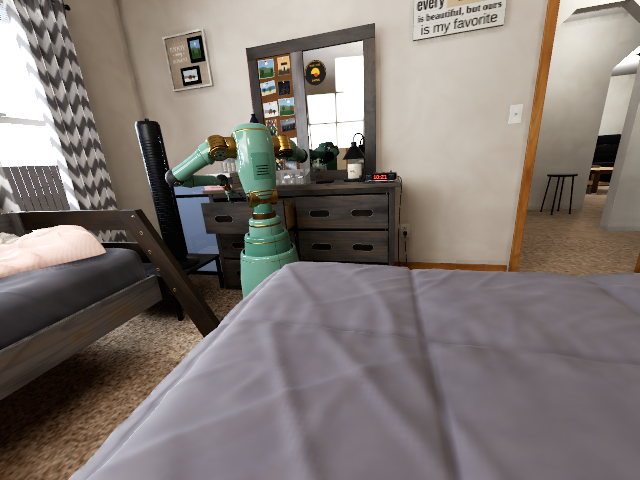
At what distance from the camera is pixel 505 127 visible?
1787mm

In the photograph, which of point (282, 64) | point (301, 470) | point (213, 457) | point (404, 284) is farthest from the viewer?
point (282, 64)

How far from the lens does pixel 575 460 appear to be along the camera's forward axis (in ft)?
0.81

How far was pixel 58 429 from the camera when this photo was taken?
1.03 m

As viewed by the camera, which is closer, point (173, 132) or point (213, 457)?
point (213, 457)

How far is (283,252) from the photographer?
137.1 centimetres

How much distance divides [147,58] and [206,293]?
6.827 ft

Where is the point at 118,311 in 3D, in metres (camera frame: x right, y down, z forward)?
(-0.876, 0.311, 1.150)

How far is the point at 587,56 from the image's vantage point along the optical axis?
11.313ft

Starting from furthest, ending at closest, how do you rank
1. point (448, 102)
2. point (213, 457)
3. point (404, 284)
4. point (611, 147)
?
point (611, 147), point (448, 102), point (404, 284), point (213, 457)

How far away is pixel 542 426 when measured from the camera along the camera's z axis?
27.9 cm

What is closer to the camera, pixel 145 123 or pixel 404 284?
pixel 404 284

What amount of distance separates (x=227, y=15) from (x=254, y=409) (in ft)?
8.66

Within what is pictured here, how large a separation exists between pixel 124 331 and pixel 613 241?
421.4 centimetres

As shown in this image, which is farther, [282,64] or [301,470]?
[282,64]

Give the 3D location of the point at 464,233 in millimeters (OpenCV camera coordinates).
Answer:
(1120, -50, 2048)

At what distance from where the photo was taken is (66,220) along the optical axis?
54.97 inches

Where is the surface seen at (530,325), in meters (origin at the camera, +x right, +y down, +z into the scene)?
(0.351, 0.143, 0.441)

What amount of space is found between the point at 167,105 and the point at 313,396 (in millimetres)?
2811

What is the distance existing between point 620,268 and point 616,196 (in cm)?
131.4

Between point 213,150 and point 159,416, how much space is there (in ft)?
3.72

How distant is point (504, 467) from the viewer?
24.4cm

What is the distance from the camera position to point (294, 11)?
1899 mm
